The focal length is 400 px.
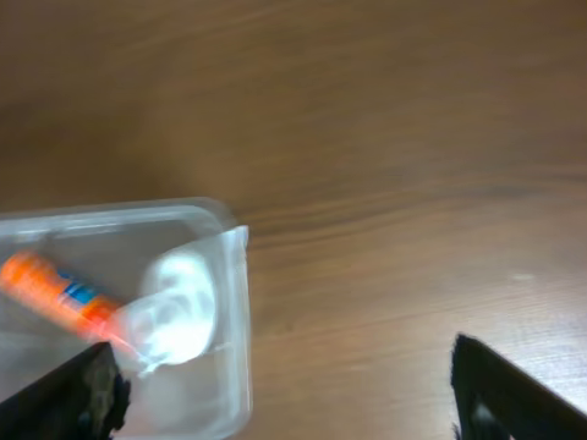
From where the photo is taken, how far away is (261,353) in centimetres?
31.2

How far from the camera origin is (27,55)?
11.99 inches

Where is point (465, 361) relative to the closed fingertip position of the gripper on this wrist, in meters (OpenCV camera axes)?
(0.044, -0.003, -0.005)

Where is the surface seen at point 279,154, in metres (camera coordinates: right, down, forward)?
(-0.011, -0.050, 0.305)

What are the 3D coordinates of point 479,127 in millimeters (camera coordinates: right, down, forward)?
(138, -69, 302)

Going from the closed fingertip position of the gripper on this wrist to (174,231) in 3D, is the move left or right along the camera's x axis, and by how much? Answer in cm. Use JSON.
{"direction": "left", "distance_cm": 8.8}

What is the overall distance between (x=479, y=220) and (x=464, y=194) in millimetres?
23

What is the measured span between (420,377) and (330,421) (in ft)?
0.255

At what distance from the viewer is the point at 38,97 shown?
306mm

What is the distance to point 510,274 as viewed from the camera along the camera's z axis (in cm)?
30.6

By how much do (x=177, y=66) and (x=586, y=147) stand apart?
1.022ft

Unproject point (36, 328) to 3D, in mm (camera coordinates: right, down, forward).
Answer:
(-213, 90, 314)

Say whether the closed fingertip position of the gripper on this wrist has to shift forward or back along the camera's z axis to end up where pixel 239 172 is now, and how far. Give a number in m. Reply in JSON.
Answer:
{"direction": "forward", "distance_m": 0.211}

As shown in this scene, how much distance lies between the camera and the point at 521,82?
30.0cm

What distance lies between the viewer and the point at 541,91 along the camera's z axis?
0.300 metres

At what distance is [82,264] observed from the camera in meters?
0.311

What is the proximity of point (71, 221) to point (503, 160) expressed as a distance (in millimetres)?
337

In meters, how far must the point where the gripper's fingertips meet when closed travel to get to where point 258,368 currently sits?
0.234

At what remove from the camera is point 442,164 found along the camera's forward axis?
0.303 metres

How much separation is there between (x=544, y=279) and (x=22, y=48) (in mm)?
446

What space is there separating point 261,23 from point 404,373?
0.290m

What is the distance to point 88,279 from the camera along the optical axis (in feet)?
1.021
